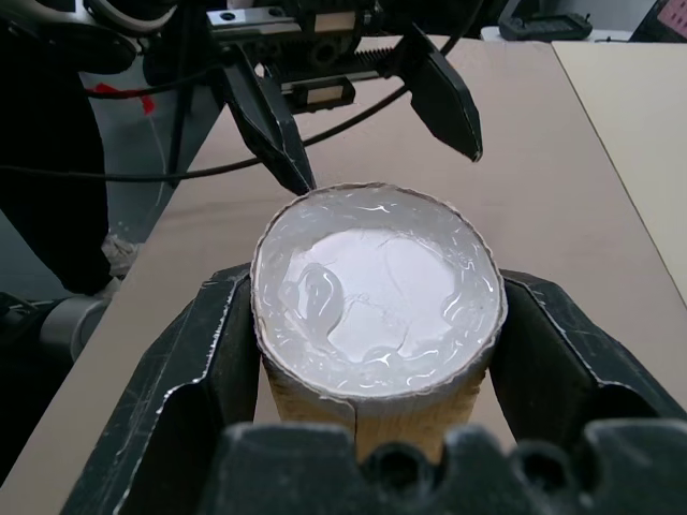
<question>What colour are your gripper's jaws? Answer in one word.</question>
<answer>Black</answer>
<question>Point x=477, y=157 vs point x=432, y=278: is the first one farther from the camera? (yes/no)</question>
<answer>Yes</answer>
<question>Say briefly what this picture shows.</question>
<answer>A cup-like object with a shiny whitish round end sits between dark gripper jaws over a beige table, with a second black gripper just beyond it.</answer>
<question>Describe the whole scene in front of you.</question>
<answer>My dark gripper jaws are on either side of a round, cup-like object with tan sides, whose pale round end faces the camera and looks glossy and wrinkled. Beyond it is a beige tabletop, with another black mechanical gripper and a dark cable reaching in from the top. To the left, past the table's edge, there is a grey floor with dark shapes and a bit of red on a cable.</answer>
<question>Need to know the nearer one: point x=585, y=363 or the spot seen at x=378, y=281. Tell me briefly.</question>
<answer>point x=585, y=363</answer>
